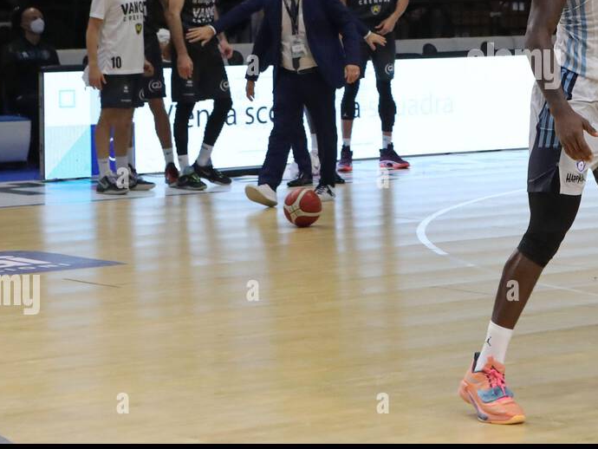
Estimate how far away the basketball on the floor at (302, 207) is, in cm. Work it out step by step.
Edges: (302, 187), (302, 228)
True size ≈ 27.5 cm
Apparent size = 228 - 187 = 41 px
Focal length ≈ 1710 px
Depth = focal length · true size / apparent size = 1710 · 27.5 / 41 = 1147.0 cm
